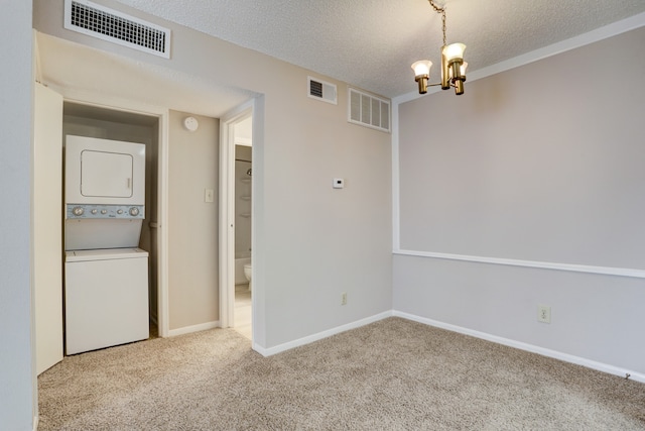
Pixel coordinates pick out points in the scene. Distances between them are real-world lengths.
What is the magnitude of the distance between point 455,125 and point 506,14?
3.45 ft

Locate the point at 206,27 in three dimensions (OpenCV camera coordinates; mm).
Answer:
(-778, -1252, 2137)

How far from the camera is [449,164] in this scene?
3031 millimetres

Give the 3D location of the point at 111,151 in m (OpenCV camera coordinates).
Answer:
(-1.79, -0.54, 2.71)

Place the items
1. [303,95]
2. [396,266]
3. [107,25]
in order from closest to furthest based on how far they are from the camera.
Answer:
[107,25], [303,95], [396,266]

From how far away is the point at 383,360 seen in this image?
2385mm

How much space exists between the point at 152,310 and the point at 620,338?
3951 millimetres

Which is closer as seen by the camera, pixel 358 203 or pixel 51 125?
pixel 51 125

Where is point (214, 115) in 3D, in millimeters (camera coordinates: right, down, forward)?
(-1049, -966, 3098)

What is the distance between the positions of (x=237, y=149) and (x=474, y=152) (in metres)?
3.69

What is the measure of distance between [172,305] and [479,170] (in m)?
3.03

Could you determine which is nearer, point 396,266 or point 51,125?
point 51,125

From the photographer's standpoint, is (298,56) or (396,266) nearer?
(298,56)

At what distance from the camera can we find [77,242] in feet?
8.90

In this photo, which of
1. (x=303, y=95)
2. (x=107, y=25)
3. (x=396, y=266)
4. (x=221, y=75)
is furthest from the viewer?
(x=396, y=266)

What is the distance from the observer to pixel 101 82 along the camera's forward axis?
2320 mm

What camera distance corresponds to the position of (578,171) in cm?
231

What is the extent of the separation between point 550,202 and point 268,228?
7.14ft

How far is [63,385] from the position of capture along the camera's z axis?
2029mm

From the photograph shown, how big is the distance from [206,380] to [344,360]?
0.97 meters

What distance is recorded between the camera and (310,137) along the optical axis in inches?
109

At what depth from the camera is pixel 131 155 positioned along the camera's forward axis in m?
2.81

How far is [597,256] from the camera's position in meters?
2.24
